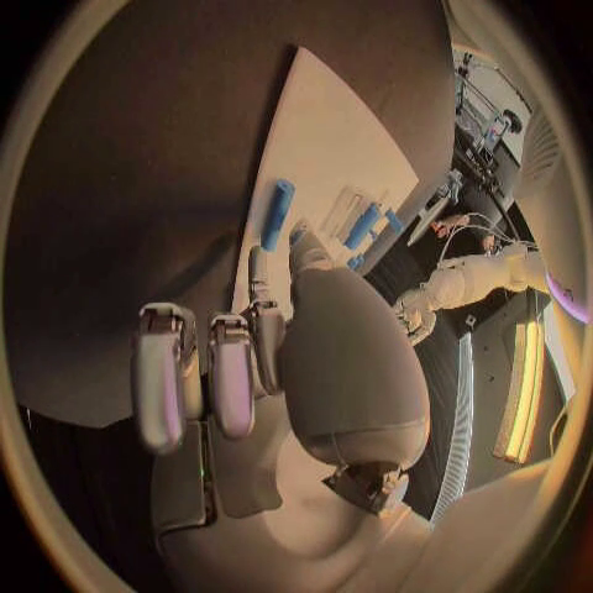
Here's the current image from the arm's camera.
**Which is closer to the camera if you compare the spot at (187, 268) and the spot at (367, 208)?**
The spot at (187, 268)

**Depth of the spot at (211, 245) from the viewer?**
About 12 centimetres

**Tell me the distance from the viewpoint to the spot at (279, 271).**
About 22 centimetres

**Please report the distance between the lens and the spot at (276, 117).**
About 8 centimetres

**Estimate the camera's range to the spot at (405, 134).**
About 14 centimetres

